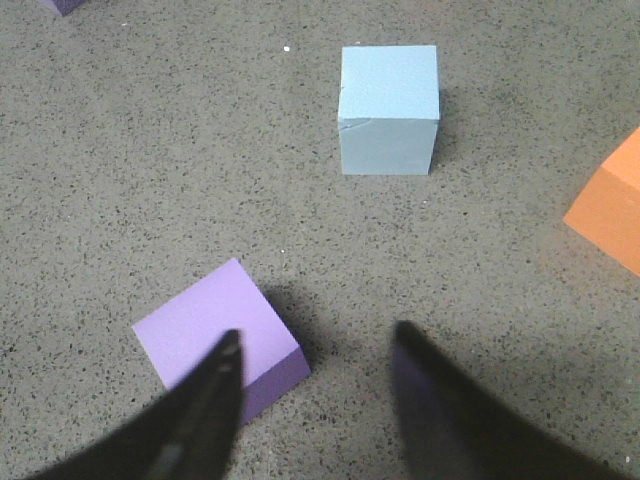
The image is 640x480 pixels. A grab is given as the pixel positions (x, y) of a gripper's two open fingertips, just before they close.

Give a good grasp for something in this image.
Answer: [[327, 115], [448, 113]]

